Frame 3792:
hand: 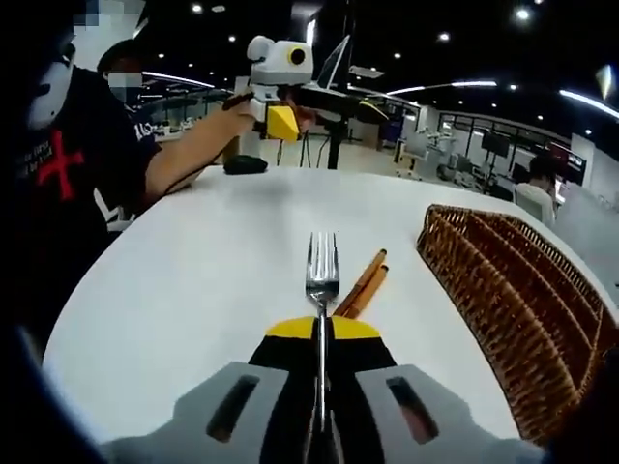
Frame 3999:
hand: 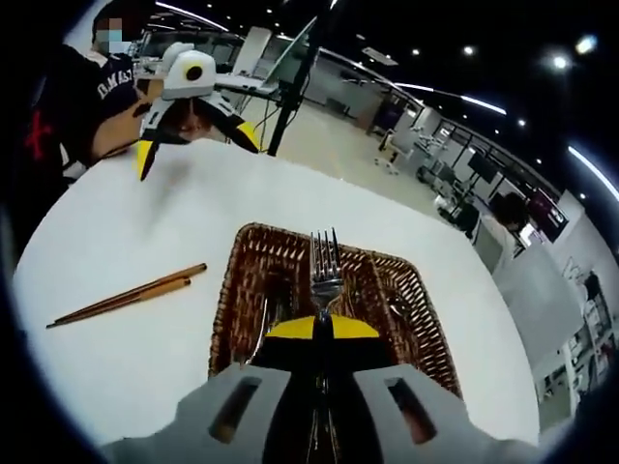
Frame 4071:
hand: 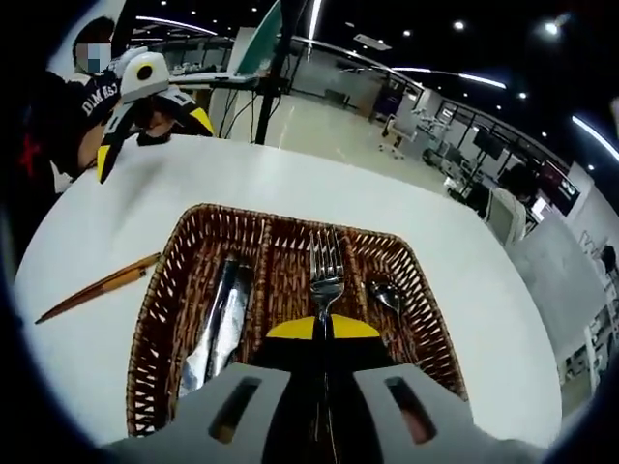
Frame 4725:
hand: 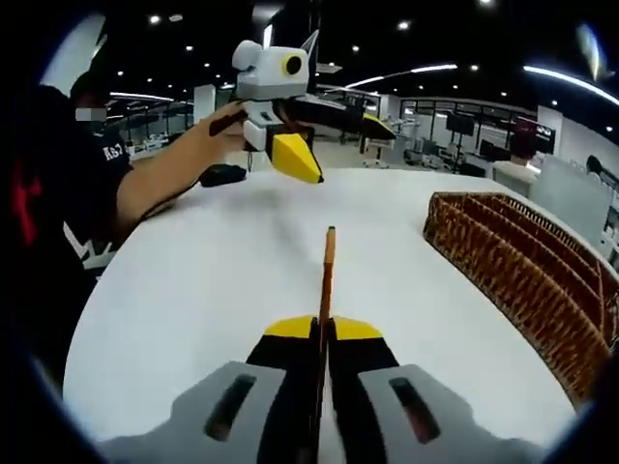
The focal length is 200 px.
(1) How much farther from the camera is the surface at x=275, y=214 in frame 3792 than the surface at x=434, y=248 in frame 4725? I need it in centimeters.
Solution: 5.8 centimetres
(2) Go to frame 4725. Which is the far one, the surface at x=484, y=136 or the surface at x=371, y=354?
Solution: the surface at x=484, y=136
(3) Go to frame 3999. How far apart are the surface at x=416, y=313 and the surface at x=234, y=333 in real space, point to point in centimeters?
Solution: 23.6 centimetres
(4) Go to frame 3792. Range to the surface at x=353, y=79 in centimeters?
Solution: 466.2 centimetres
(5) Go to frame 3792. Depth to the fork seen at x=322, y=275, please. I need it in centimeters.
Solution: 15.3 centimetres
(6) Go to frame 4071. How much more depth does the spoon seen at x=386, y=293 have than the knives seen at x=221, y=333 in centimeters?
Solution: 7.6 centimetres
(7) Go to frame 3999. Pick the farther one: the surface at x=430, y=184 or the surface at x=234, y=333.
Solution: the surface at x=430, y=184
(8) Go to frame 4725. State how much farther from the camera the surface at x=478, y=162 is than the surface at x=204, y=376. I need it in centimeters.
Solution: 309.1 centimetres
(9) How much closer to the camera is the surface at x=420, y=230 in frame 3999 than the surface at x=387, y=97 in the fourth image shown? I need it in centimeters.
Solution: 433.1 centimetres
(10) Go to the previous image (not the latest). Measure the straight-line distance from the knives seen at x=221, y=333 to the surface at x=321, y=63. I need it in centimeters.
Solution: 585.2 centimetres
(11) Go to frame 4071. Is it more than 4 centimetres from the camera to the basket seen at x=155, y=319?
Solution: yes
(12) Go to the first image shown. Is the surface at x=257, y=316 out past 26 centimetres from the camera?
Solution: no
